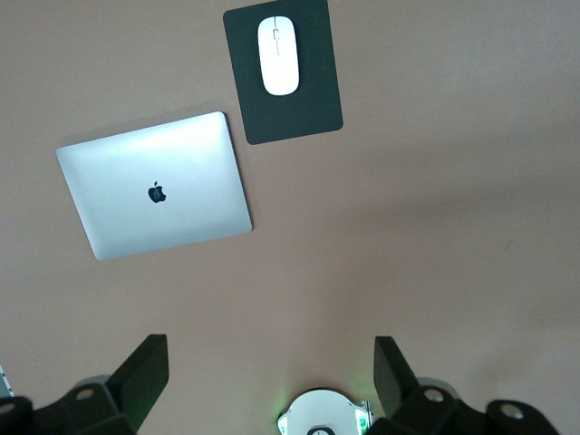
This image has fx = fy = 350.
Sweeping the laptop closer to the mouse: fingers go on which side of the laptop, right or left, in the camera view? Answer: left
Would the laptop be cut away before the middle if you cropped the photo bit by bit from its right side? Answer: no
